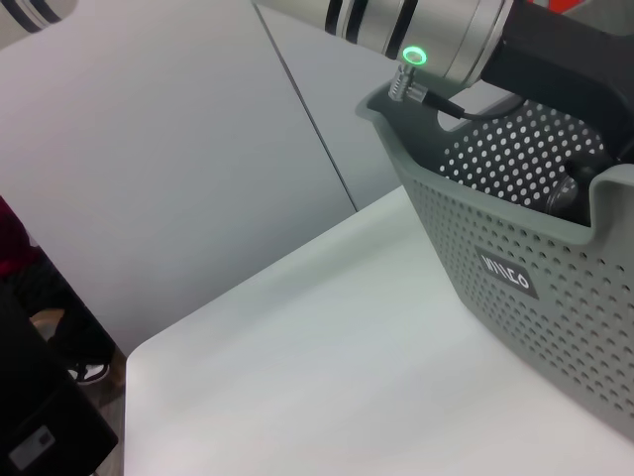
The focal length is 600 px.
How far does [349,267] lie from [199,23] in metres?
0.335

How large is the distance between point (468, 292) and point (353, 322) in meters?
0.143

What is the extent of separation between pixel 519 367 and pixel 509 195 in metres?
0.174

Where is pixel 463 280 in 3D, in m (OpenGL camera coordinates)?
(0.105, -0.028, -0.448)

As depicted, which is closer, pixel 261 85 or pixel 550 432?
pixel 550 432

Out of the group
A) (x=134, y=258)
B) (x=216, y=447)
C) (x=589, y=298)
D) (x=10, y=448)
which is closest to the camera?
(x=589, y=298)

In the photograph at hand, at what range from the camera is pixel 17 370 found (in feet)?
2.248

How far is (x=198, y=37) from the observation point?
711 millimetres

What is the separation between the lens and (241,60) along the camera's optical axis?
2.405 ft

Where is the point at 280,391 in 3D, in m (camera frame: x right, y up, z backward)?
(-0.037, -0.131, -0.528)

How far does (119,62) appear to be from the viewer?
0.700 meters

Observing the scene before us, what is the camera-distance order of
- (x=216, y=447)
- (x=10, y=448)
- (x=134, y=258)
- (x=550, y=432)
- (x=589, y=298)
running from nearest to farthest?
1. (x=589, y=298)
2. (x=550, y=432)
3. (x=216, y=447)
4. (x=10, y=448)
5. (x=134, y=258)

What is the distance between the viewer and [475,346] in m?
0.456

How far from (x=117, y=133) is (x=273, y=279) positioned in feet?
0.848

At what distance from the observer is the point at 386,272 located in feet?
2.019

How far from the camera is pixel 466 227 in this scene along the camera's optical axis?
368 mm

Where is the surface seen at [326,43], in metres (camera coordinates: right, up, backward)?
(0.004, 0.248, -0.751)

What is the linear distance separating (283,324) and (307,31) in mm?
364

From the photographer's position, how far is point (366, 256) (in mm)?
667

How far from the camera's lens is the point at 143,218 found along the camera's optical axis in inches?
30.65

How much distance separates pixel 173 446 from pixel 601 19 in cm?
51.5

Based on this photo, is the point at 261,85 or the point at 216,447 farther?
the point at 261,85
